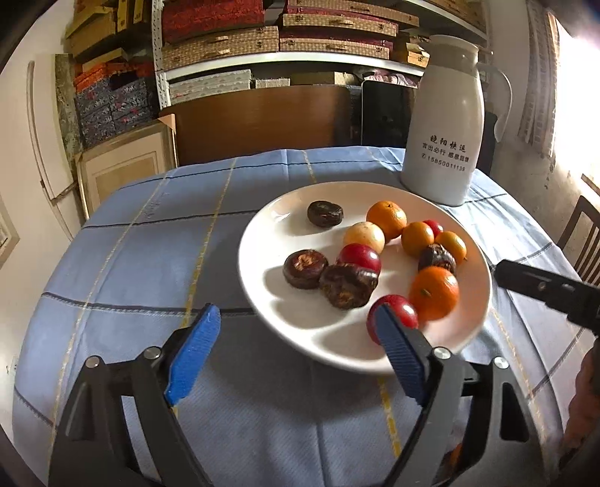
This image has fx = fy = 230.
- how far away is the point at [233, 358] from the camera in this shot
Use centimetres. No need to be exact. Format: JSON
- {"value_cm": 16}
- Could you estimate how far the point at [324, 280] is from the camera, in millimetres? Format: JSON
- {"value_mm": 175}
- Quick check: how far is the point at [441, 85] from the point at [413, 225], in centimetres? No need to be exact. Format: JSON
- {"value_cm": 25}
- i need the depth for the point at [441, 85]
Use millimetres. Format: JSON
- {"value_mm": 238}
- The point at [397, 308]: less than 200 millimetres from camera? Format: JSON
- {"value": true}
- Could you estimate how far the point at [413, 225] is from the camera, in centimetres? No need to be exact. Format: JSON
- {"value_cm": 22}
